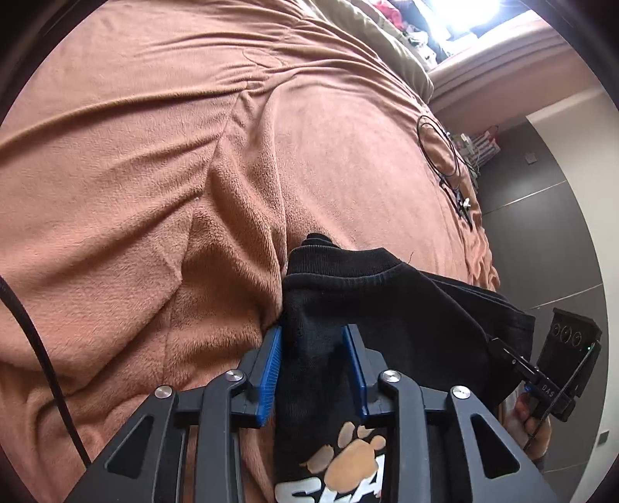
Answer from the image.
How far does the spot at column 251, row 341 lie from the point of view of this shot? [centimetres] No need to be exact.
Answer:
Close to 11 centimetres.
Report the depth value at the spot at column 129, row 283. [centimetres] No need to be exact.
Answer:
I'd say 8 centimetres.
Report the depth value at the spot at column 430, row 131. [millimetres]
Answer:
That's 459 millimetres.
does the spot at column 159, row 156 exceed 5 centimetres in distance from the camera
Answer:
Yes
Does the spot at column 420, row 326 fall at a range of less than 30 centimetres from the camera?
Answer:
Yes
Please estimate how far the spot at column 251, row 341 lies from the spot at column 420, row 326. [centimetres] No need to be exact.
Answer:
My estimate is 10 centimetres.
